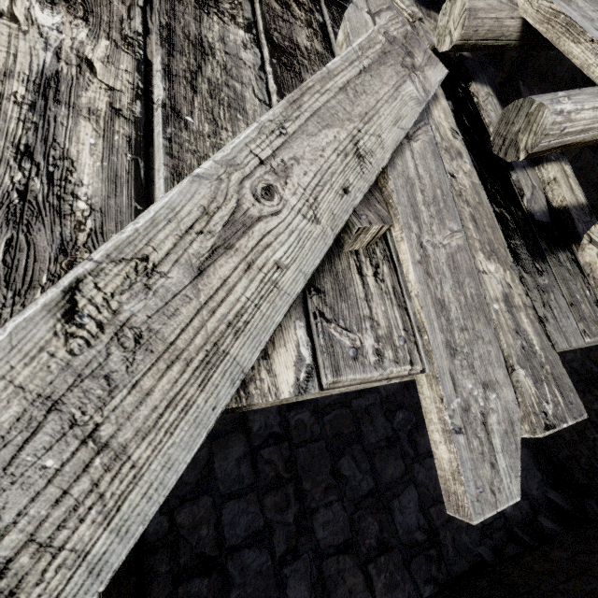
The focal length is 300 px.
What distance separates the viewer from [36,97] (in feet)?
3.48

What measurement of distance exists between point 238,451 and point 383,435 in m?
3.34

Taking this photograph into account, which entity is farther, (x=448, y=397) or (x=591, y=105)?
(x=591, y=105)

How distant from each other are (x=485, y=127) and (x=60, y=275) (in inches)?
143

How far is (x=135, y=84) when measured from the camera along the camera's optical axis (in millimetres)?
1270

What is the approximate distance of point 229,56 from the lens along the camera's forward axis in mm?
1601

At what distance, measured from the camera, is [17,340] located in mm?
715

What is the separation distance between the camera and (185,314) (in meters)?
0.90

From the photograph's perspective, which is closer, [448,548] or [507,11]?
[507,11]

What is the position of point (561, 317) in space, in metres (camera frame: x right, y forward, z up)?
(1.97, 2.25, -0.14)

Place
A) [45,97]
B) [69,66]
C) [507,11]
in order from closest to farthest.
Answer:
[45,97] → [69,66] → [507,11]

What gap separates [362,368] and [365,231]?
24.9 inches

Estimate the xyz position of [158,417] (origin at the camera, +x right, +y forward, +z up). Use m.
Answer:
(-0.38, 0.80, -0.32)

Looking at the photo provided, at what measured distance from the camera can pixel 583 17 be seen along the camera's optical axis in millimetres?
2021

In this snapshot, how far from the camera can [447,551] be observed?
238 inches

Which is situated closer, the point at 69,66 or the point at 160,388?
the point at 160,388

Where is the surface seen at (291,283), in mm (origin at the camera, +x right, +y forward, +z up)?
(-29, 1097, 57)

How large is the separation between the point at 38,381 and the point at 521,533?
29.5 feet

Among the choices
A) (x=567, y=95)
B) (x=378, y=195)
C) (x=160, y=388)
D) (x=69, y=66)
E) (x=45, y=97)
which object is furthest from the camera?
(x=567, y=95)

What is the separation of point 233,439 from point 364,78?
22.0 feet

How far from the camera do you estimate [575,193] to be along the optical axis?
3.09 m

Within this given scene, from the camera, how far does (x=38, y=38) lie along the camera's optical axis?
1.14 metres

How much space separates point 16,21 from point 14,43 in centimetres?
12
